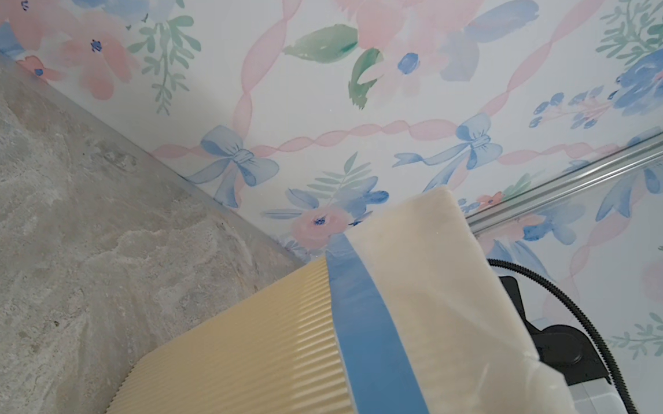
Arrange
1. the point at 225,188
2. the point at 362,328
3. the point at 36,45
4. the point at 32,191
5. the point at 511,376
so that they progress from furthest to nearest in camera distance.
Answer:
1. the point at 225,188
2. the point at 36,45
3. the point at 32,191
4. the point at 362,328
5. the point at 511,376

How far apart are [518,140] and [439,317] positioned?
656 millimetres

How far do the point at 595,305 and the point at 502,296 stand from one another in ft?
2.475

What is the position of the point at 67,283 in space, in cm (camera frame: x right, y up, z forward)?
(-22.9, -6.2, 29.7)

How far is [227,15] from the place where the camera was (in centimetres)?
41.6

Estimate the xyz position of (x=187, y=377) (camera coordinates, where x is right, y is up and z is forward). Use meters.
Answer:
(-0.102, -0.113, 0.252)

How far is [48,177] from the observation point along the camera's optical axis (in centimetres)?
32.6

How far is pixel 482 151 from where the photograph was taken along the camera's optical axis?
74.5 cm

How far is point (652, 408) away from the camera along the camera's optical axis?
0.698 m

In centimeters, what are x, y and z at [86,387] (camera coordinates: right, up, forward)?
(-19.8, -13.6, 27.3)

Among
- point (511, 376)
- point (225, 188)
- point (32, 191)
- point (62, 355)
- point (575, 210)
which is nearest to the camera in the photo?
point (511, 376)

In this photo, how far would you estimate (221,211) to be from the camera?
598mm

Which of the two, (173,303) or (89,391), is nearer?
(89,391)

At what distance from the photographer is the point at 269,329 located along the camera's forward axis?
24.3 cm

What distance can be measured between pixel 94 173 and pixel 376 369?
363 millimetres

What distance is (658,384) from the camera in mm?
710

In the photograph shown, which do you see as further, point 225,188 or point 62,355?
point 225,188

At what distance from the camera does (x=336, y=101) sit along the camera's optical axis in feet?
1.832

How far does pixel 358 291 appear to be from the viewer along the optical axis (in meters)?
0.196

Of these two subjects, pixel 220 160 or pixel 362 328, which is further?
pixel 220 160

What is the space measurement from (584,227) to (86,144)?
2.889 feet

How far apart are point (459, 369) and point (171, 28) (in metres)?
0.407

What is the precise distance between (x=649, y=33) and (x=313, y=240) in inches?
22.79
